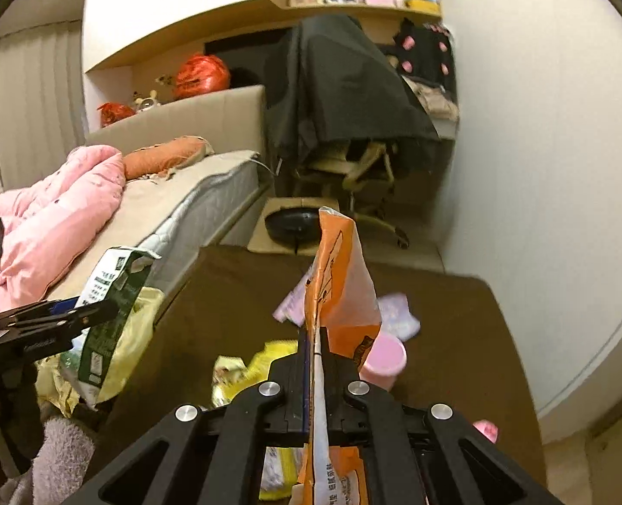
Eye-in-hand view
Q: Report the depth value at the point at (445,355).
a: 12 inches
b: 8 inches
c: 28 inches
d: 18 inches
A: a
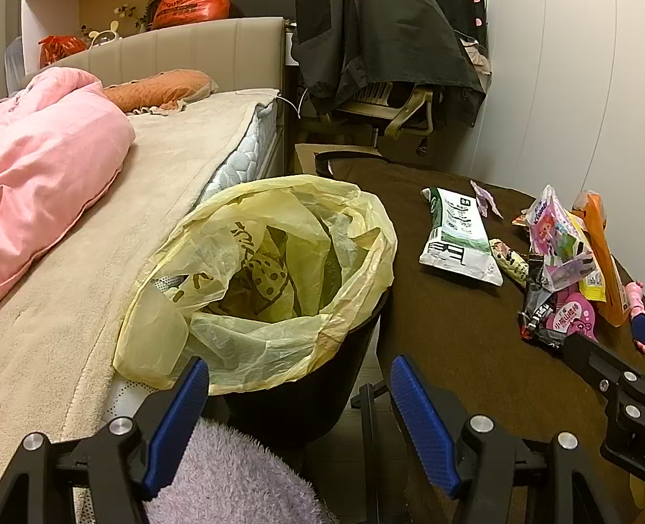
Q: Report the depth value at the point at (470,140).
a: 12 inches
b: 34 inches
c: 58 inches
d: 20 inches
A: c
